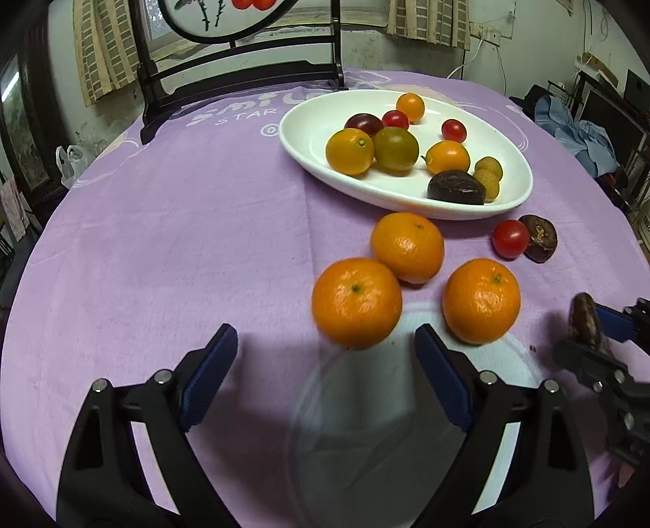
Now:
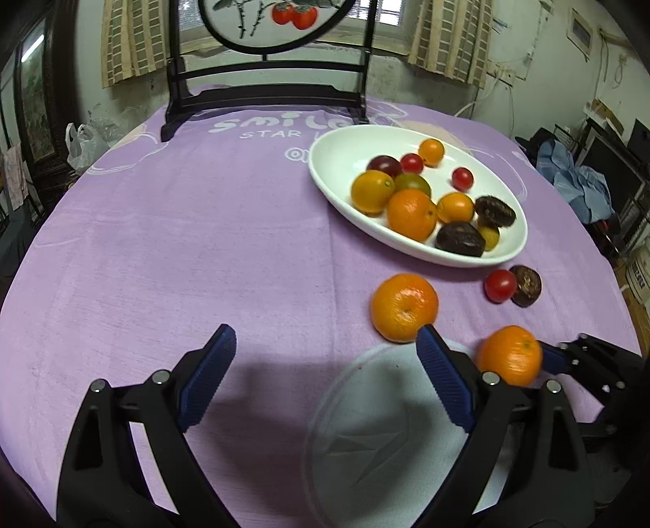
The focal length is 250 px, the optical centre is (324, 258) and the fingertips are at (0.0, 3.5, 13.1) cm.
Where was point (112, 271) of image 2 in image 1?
[94, 274]
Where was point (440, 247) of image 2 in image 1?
[431, 197]
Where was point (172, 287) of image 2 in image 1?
[145, 280]
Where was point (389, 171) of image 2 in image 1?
[368, 128]
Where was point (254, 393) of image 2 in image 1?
[241, 385]
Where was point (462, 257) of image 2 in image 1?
[459, 206]
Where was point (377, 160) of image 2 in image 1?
[354, 119]
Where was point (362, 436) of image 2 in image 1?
[354, 430]
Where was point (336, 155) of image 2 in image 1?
[311, 123]
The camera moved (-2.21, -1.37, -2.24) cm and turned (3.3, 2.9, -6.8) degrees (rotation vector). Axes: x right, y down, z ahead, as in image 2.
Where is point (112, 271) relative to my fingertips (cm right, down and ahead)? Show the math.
Same point in image 1: (94, 274)
Lens distortion: too large to triangulate
Depth ~ 15.8 cm
Right of the camera ~ -18.3 cm
Down from the camera ~ 1.2 cm
Offset = (right, down, depth) - fingertips = (-18.3, 1.2, 15.8) - (0.0, 3.5, 13.1) = (-18.3, -2.3, 2.7) cm
Between the fingers? no
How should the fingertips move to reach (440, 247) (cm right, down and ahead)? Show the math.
Same point in image 1: (431, 197)
Lens distortion: too large to triangulate
Depth ~ 18.7 cm
Right of the camera ~ 9.4 cm
Down from the camera ~ -0.9 cm
Offset = (right, down, depth) - fingertips = (9.4, -0.9, 18.7) - (0.0, 3.5, 13.1) = (9.4, -4.4, 5.6) cm
Between the fingers? no
